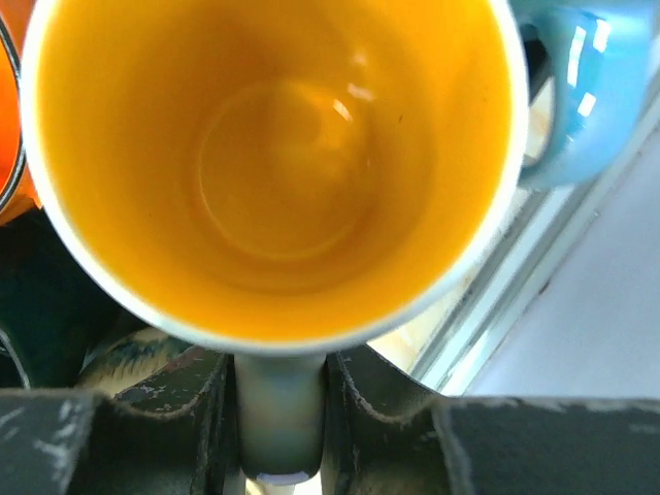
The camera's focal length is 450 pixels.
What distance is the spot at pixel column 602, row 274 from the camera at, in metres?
about 0.253 metres
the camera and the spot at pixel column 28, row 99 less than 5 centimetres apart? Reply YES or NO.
NO
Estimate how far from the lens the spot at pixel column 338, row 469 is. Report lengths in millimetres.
about 83 millimetres
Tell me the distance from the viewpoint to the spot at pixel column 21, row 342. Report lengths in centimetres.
about 13.1 centimetres
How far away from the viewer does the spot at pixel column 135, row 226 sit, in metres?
about 0.094 metres
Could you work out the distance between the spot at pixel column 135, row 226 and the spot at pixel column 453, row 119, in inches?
about 2.8 inches
